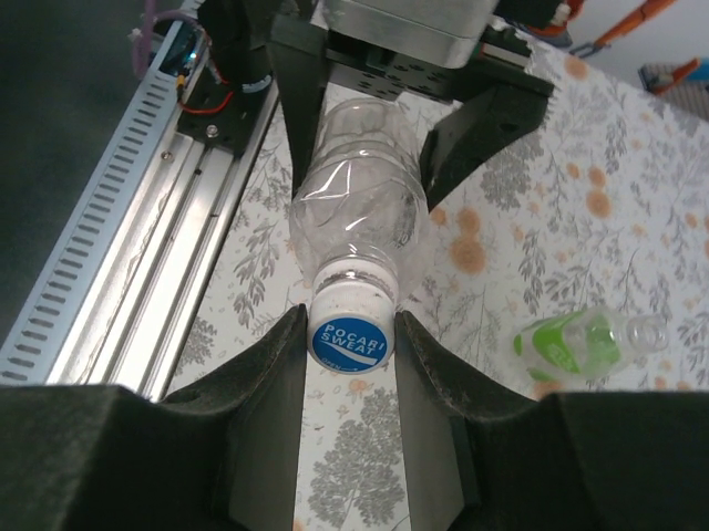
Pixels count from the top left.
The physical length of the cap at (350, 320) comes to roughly 3.8 cm.
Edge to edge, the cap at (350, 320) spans 2.7 cm.
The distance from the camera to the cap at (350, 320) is 13.5 cm.
